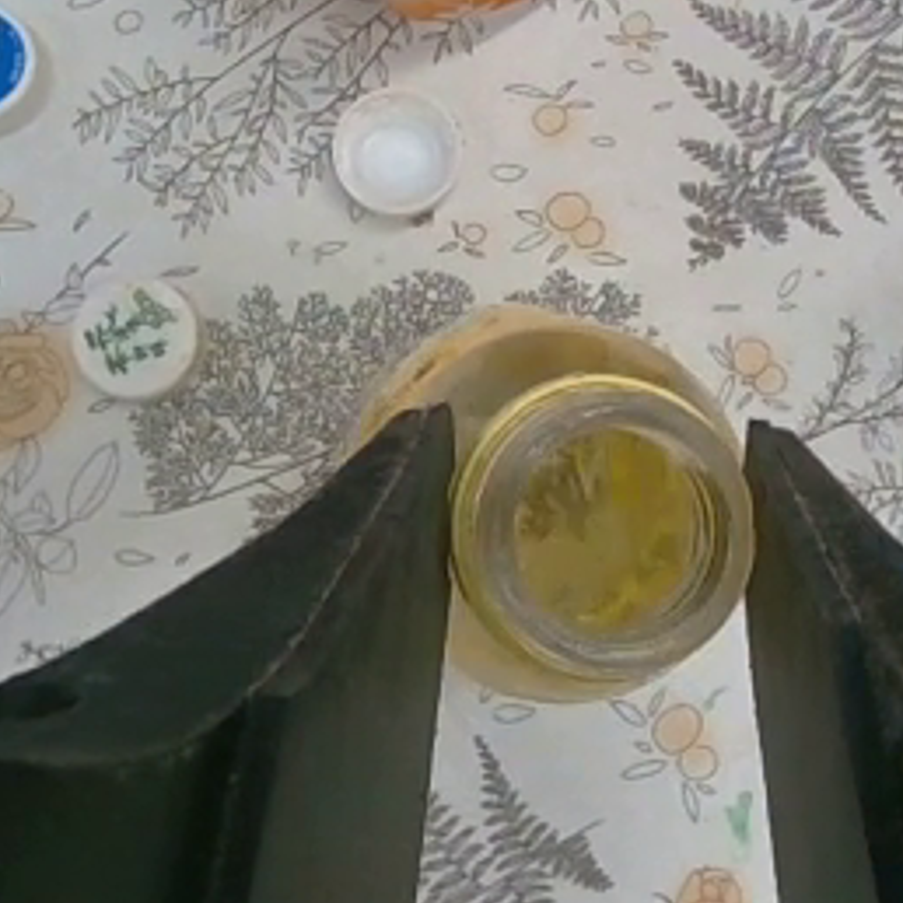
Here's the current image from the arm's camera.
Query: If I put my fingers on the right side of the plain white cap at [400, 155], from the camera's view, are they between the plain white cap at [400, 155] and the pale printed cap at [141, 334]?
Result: no
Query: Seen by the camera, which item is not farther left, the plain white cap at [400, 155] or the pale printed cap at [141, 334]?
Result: the plain white cap
